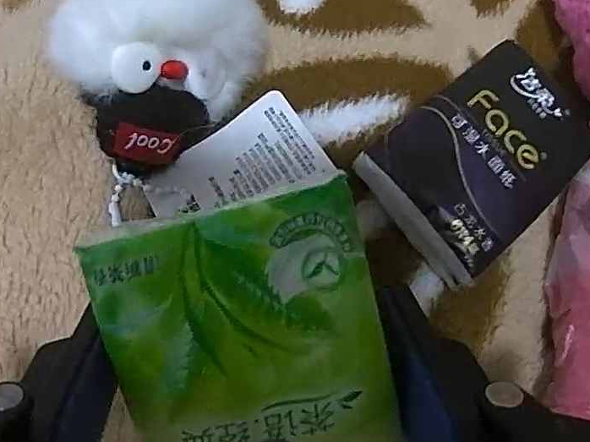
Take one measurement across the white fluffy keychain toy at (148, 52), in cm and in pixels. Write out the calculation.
Physical size ≈ 5.5 cm
Edge pixels: (73, 82), (259, 9)
Apparent size = sqrt((259 - 73)^2 + (82 - 9)^2) = 200 px
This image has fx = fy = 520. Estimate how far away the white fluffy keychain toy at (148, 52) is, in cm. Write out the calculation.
Depth = focal length * physical size / apparent size = 520 * 5.5 / 200 = 14.3 cm
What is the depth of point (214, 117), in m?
0.156
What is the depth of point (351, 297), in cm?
8.7
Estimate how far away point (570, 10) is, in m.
0.160
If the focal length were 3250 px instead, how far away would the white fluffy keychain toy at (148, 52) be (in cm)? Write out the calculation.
Depth = focal length * physical size / apparent size = 3250 * 5.5 / 200 = 89.4 cm
